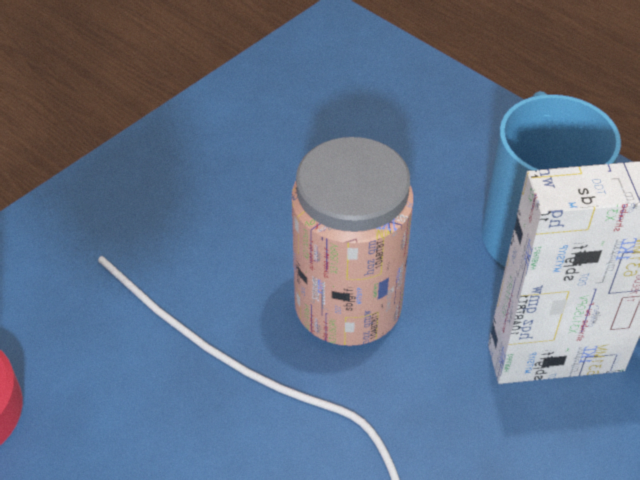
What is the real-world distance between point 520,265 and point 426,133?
10.61 inches

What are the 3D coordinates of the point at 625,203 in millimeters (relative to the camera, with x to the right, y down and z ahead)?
(173, -21, 586)

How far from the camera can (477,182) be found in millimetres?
845

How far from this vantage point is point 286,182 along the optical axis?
84.4 centimetres

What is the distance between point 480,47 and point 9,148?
87.6 centimetres

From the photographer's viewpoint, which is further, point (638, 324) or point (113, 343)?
point (113, 343)

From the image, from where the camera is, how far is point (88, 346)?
29.18 inches

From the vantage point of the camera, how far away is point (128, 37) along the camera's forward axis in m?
1.96

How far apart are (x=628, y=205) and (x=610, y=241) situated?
0.104 feet

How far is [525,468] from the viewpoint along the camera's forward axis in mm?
680

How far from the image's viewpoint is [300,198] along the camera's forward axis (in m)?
0.65

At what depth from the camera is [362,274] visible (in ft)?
2.21

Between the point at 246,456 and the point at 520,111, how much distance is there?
31.3 cm

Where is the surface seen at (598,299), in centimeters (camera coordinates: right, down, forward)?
(17.7, 3.8, 65.5)

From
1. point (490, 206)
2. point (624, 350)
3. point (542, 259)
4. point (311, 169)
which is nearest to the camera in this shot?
point (542, 259)

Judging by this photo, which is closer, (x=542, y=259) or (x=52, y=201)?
(x=542, y=259)

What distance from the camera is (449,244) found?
2.633 ft
